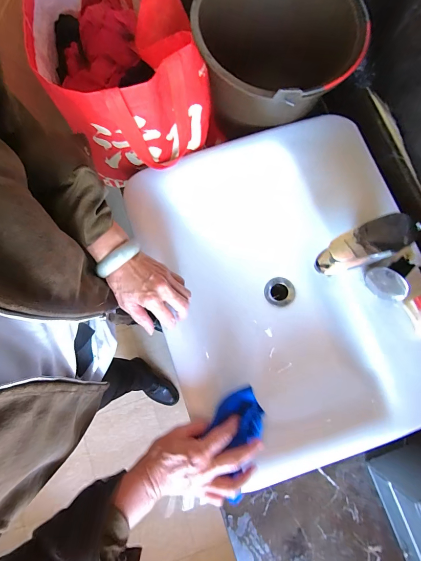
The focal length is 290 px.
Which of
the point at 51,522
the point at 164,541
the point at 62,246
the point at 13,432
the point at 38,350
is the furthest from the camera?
the point at 164,541

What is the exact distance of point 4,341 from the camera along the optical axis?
18.4 cm

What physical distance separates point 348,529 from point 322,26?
84.7 centimetres

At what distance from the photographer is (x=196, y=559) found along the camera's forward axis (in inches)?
38.91

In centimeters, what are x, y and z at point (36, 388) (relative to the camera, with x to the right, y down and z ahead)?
(-12.1, 7.6, 19.6)

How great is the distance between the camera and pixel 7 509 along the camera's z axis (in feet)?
0.72

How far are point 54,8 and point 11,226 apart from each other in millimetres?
524

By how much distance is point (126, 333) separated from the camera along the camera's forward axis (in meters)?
1.11

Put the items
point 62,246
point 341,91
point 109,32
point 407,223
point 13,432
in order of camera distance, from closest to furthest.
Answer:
point 13,432 < point 62,246 < point 407,223 < point 109,32 < point 341,91

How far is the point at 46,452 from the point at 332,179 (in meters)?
0.53

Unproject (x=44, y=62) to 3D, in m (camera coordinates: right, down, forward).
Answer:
(-0.261, -0.342, 0.464)

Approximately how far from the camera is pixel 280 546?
45.9 cm

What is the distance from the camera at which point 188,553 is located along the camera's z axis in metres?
0.98

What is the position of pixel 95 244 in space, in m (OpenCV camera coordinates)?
(-0.142, -0.044, 0.357)

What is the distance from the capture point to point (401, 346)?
0.44 metres

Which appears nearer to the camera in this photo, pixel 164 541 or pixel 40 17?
pixel 40 17

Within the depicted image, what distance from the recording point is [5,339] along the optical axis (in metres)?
0.18

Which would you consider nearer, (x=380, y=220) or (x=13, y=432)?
(x=13, y=432)

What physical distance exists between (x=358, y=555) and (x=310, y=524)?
88 millimetres

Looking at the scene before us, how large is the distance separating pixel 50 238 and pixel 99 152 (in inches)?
12.82

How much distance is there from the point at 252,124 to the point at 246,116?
0.02m

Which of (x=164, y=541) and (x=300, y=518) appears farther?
(x=164, y=541)

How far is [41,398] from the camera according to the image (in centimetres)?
21.1
